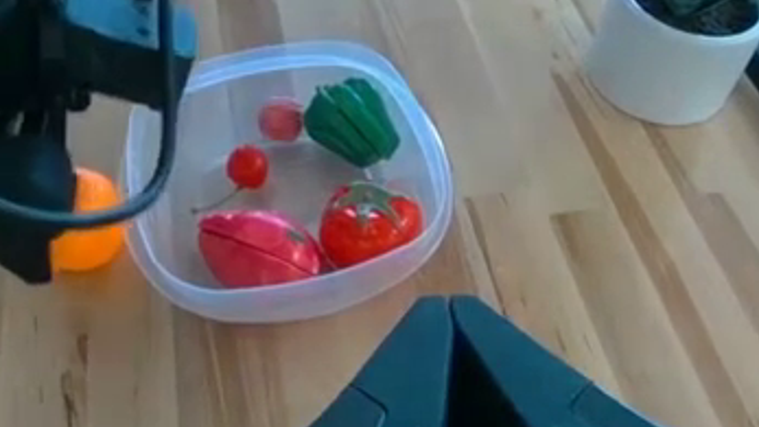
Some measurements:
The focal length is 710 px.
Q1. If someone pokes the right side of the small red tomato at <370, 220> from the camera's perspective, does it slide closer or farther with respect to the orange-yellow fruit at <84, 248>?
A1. closer

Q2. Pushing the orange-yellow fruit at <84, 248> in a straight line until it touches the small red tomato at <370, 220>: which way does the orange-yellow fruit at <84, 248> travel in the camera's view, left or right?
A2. right

